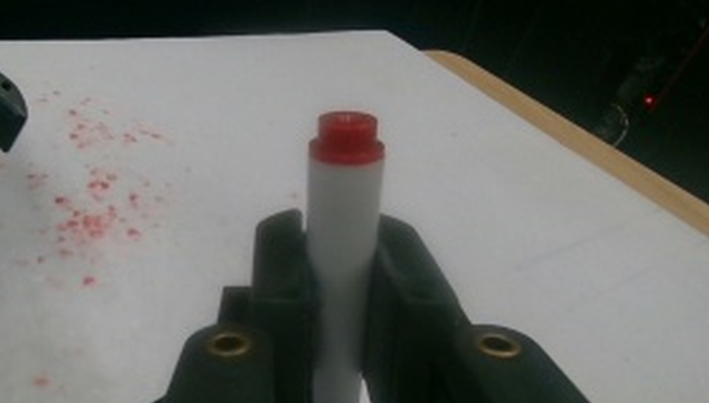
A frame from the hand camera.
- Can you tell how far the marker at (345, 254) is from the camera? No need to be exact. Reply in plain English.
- It's roughly 9 centimeters from the lens.
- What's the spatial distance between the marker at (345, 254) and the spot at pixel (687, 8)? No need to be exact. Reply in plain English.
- About 198 centimeters apart.
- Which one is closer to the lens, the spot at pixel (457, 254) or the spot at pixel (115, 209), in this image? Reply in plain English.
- Going with the spot at pixel (115, 209).
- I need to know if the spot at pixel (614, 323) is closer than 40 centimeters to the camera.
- Yes.
